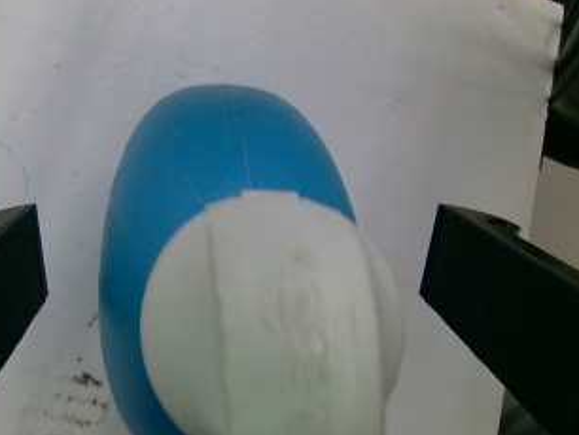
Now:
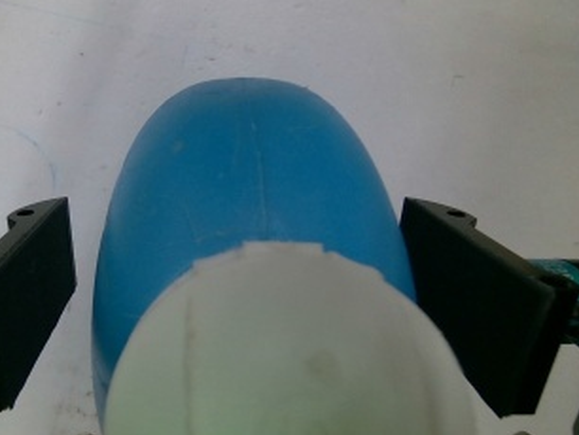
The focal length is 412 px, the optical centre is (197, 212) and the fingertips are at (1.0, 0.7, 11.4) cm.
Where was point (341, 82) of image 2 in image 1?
[299, 101]
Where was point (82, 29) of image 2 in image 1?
[58, 42]
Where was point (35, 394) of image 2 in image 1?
[0, 398]
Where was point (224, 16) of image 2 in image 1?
[193, 37]
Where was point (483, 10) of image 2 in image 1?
[418, 46]
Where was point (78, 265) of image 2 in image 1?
[49, 269]
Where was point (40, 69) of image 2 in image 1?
[16, 77]
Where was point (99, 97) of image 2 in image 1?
[73, 106]
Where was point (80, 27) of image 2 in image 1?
[57, 40]
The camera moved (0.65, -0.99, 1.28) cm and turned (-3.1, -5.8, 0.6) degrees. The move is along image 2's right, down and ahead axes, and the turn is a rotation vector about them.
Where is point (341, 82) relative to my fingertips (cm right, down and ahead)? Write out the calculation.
In image 1: (299, 101)
Lens distortion: small, but the parallax is too slight for a reliable depth
Depth ≈ 23.0 cm
Right of the camera = (x − centre x) × depth ÷ focal length = (341 − 197) × 23.0 ÷ 412 = 8.0 cm
Down from the camera = (y − centre y) × depth ÷ focal length = (82 − 212) × 23.0 ÷ 412 = -7.3 cm
From the fingertips = (right, down, depth) − fingertips = (8.0, -7.3, 23.0) − (1.0, 0.7, 11.4) = (7.0, -8.0, 11.6) cm
If I closed now, would that point be between the fingertips? no
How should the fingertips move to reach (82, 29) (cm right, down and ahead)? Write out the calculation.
In image 1: (58, 42)
Lens distortion: small
With the camera's turn undone = (58, 42) rotated by (3.1, 5.8, -0.6) degrees = (99, 22)
Shift in x = 99 − 82 = 17 px
Pixels from centre = 99 − 197 = -98 px
Depth = (focal length × move right − pixels from centre × move ahead) ÷ shift = (412 × 0.65 − (-98) × 1.28) ÷ 17 = (267.8 − (-125.44)) ÷ 17 = 393.24 ÷ 17 = 23.1 cm
Right of the camera = (x − centre x) × depth ÷ focal length = (82 − 197) × 23.1 ÷ 412 = -6.4 cm
Down from the camera = (y − centre y) × depth ÷ focal length = (29 − 212) × 23.1 ÷ 412 = -10.3 cm
From the fingertips = (right, down, depth) − fingertips = (-6.4, -10.3, 23.1) − (1.0, 0.7, 11.4) = (-7.4, -11.0, 11.7) cm
If I closed now, would that point be between the fingertips? no
